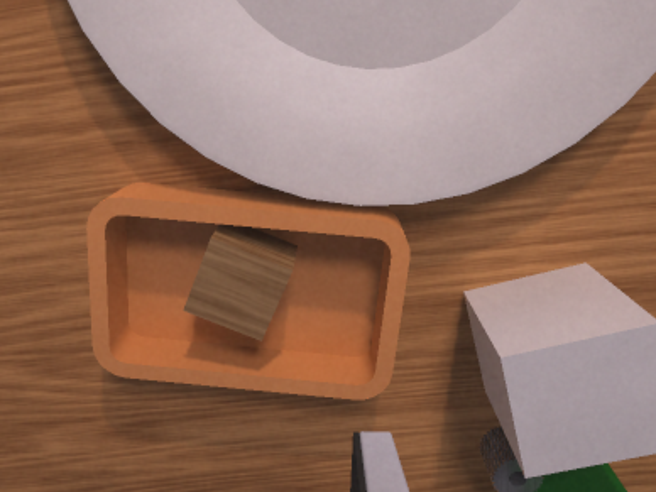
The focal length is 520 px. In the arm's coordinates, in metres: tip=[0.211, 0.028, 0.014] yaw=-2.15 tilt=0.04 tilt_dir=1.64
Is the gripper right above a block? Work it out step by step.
Block: pixel (242, 279)
Where the gripper would land: (231, 303)
Error right in the image: about 0.005 m
Error up in the image: about 0.011 m
Image right, in the arm's axes = (cos(yaw), sin(yaw)) = (cos(-2.15), sin(-2.15)) = (-0.547, -0.837)
Image up, in the arm's axes = (-sin(yaw), cos(yaw)) = (0.837, -0.547)
Move = error right * image right + error up * image up = 0.005 * (-0.547, -0.837) + 0.011 * (0.837, -0.547) = (0.006, -0.010) m
Target = tip + move = (0.211, 0.028) + (0.006, -0.010) = (0.217, 0.018) m
Distance to move = sqrt(0.006^2 + (-0.010)^2) = 0.012 m
Lined up (within 0.02 m)? 0.012 < 0.02, so yes
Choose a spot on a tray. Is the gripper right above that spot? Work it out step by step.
Tray: pixel (305, 322)
Where the gripper would land: (231, 303)
Error right in the image: about 0.030 m
Error up in the image: about -0.024 m
Image right, in the arm's axes = (cos(yaw), sin(yaw)) = (cos(-2.15), sin(-2.15)) = (-0.547, -0.837)
Image up, in the arm's axes = (-sin(yaw), cos(yaw)) = (0.837, -0.547)
Move = error right * image right + error up * image up = 0.030 * (-0.547, -0.837) + (-0.024) * (0.837, -0.547) = (-0.036, -0.012) m
Target = tip + move = (0.211, 0.028) + (-0.036, -0.012) = (0.175, 0.016) m
Distance to move = sqrt((-0.036)^2 + (-0.012)^2) = 0.038 m
Lined up (within 0.02 m)? 0.038 >= 0.02, so no
